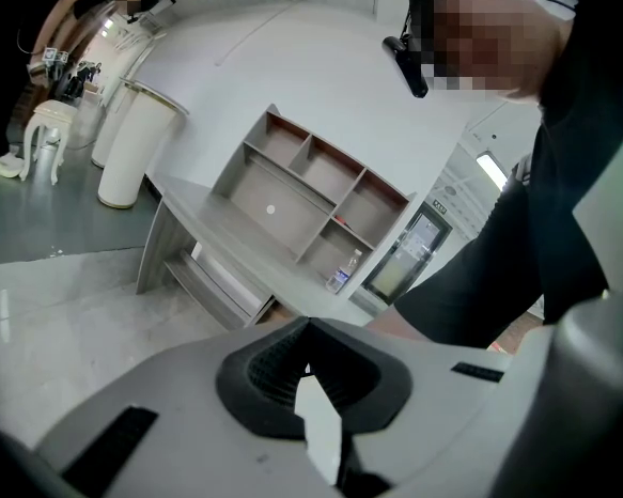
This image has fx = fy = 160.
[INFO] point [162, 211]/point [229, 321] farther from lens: point [229, 321]
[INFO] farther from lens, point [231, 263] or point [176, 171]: point [176, 171]
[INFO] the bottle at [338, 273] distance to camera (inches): 28.3
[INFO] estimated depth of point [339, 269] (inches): 28.5
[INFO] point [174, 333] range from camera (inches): 26.9
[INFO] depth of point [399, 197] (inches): 26.4
